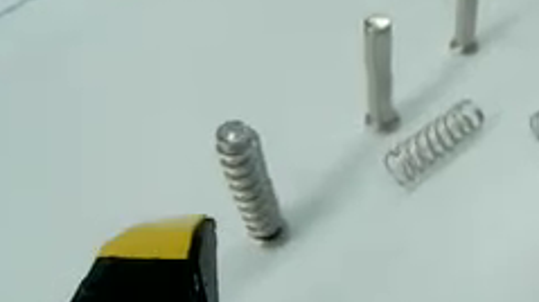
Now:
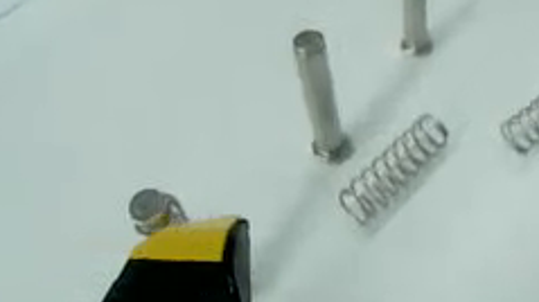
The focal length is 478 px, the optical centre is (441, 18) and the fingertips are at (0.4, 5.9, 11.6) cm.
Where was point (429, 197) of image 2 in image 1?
[461, 172]
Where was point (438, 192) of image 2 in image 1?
[470, 169]
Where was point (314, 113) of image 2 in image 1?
[372, 87]
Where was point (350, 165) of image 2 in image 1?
[396, 136]
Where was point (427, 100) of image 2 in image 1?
[469, 90]
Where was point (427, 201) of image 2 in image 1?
[460, 176]
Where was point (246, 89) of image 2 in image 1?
[309, 65]
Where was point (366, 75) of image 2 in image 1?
[416, 66]
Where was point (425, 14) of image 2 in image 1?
[475, 18]
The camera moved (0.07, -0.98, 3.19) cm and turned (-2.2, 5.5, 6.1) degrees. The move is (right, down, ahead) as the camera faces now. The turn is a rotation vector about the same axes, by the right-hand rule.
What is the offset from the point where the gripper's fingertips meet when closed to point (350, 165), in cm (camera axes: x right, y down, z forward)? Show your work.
In image 1: (396, 136)
Lens distortion: too large to triangulate
Estimated depth ≈ 18.7 cm
Right of the camera ≈ -3.7 cm
Down from the camera ≈ 6.0 cm
Offset = (right, down, depth) − fingertips = (-3.7, 6.0, 18.7) − (0.4, 5.9, 11.6) = (-4.1, 0.1, 7.1) cm
Between the fingers? no
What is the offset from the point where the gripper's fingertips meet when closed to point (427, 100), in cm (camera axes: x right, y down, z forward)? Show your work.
In image 1: (469, 90)
Lens distortion: small
Corrected for the turn = (469, 90) rotated by (2.2, -5.5, -6.1) degrees = (430, 70)
Parallax in y = 70 − 100 = -30 px
Pixels from centre = 70 − 18 = 52 px
Depth = (focal length × move down − pixels from centre × move ahead) ÷ parallax = (478 × (-0.98) − 52 × 3.19) ÷ (-30) = (-468.44 − 165.88) ÷ (-30) = -634.32 ÷ (-30) = 21.1 cm
Right of the camera = (x − centre x) × depth ÷ focal length = (427 − 441) × 21.1 ÷ 478 = -0.6 cm
Down from the camera = (y − centre y) × depth ÷ focal length = (100 − 18) × 21.1 ÷ 478 = 3.6 cm
Offset = (right, down, depth) − fingertips = (-0.6, 3.6, 21.1) − (0.4, 5.9, 11.6) = (-1.0, -2.3, 9.5) cm
Between the fingers? no
